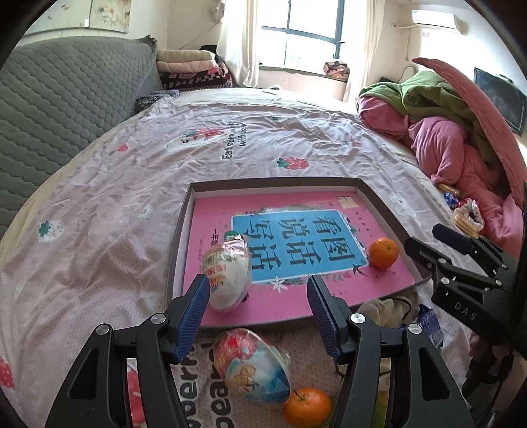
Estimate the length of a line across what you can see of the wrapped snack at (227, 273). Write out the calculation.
Physical size ≈ 5.8 cm
Opposite edges: (221, 243), (235, 306)
Size in pixels = √((235 - 221)² + (306 - 243)²) = 65 px
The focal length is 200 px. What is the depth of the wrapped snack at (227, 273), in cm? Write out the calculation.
Distance = focal length · physical size / size in pixels = 200 · 5.8 / 65 = 17.8 cm
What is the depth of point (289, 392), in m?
0.109
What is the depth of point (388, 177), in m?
0.422
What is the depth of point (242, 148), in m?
0.455
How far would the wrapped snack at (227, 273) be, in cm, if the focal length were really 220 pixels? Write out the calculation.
Distance = focal length · physical size / size in pixels = 220 · 5.8 / 65 = 19.6 cm
